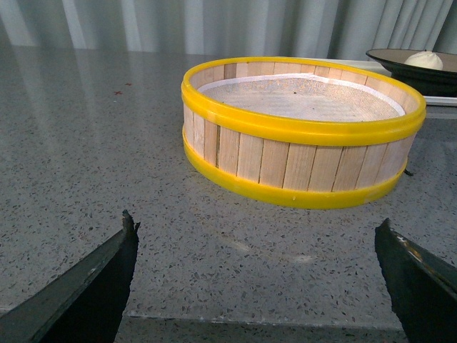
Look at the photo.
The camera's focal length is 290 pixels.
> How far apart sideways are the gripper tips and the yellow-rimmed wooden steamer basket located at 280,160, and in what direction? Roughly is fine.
right by 0.03 meters
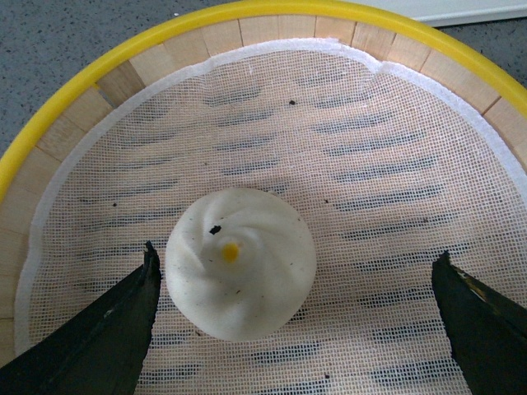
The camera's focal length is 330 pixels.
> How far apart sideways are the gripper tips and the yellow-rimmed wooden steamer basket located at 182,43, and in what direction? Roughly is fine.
left by 0.05 meters
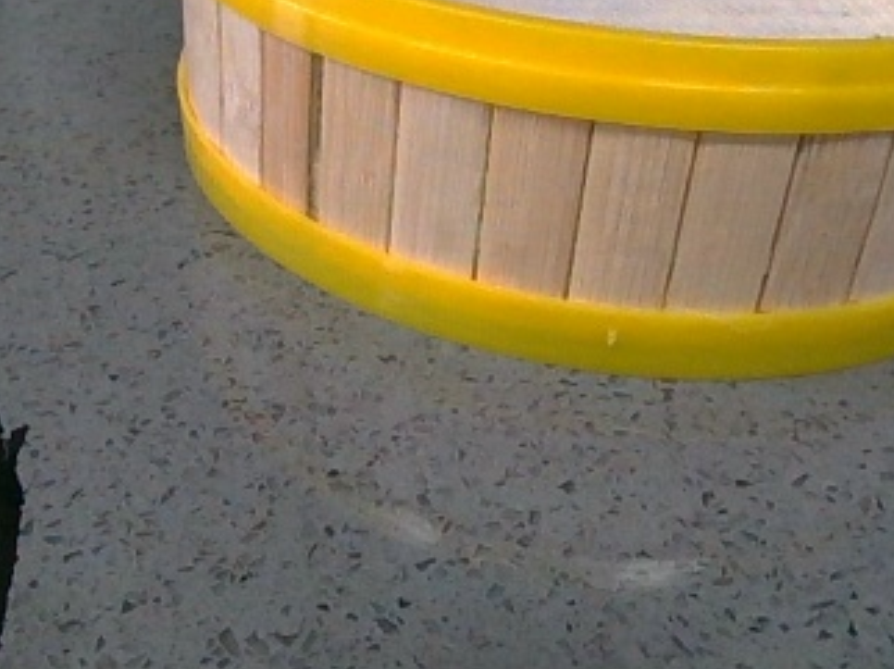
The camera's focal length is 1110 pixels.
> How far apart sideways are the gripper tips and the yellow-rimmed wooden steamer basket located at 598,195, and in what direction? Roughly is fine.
right by 0.03 meters
